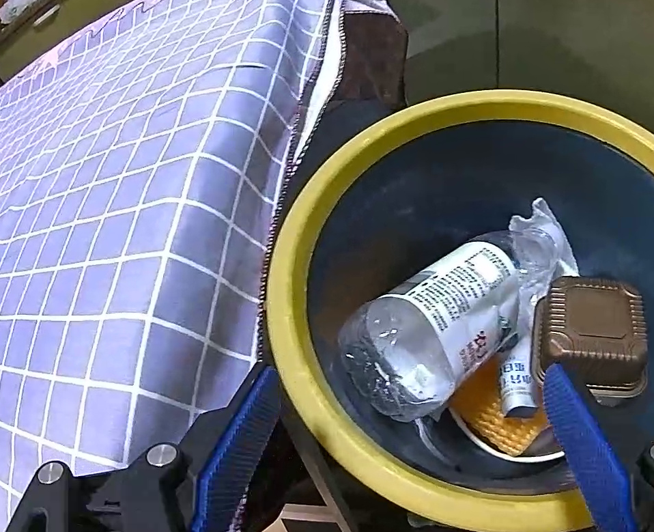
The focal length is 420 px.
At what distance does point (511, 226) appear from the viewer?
0.274 m

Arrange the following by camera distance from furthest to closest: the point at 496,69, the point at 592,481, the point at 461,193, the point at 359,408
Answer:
the point at 496,69 > the point at 461,193 > the point at 359,408 > the point at 592,481

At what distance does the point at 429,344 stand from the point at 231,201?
0.112 m

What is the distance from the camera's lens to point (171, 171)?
0.190m

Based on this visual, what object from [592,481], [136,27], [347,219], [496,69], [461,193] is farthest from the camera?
[496,69]

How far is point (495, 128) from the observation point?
23.3cm

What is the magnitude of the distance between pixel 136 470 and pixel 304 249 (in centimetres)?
14.6

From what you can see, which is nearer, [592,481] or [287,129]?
[592,481]

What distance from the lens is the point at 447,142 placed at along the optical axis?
24.1 cm

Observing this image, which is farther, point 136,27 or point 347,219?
point 136,27

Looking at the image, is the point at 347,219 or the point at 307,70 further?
the point at 307,70

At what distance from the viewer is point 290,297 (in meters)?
0.188

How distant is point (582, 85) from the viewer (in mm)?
442

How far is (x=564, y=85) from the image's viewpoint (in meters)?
0.474

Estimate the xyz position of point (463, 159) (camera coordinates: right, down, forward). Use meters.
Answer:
(0.084, -0.067, 0.248)

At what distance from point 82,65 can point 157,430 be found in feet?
1.405

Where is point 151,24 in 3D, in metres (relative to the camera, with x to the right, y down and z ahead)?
(-0.189, -0.238, 0.351)

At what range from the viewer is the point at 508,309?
214 mm

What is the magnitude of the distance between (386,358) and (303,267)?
0.059 metres

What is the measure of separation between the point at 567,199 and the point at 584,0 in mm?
320

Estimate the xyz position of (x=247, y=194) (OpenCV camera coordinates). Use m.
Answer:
(-0.039, -0.034, 0.201)

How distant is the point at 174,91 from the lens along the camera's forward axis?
0.782 feet

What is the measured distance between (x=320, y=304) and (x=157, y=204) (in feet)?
0.307
